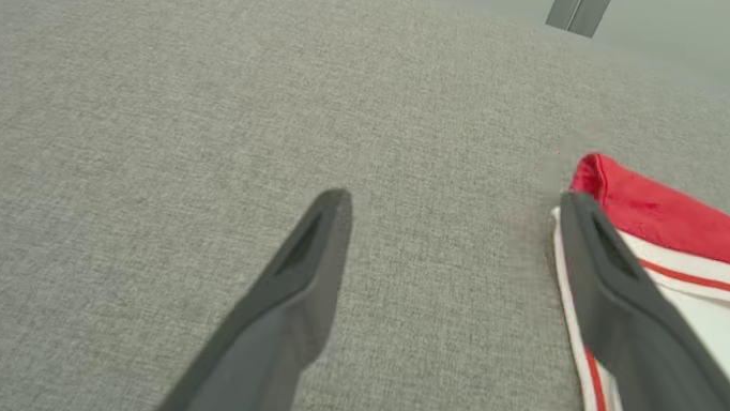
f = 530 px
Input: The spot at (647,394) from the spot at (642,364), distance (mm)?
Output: around 4 mm
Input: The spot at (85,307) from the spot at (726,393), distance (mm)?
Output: around 183 mm
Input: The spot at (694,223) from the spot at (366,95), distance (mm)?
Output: around 176 mm
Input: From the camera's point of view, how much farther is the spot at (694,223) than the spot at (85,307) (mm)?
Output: around 44 mm
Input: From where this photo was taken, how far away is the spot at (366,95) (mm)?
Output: around 279 mm
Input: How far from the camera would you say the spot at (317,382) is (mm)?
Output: around 174 mm
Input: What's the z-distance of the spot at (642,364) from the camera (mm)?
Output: around 68 mm
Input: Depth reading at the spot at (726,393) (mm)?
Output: around 60 mm
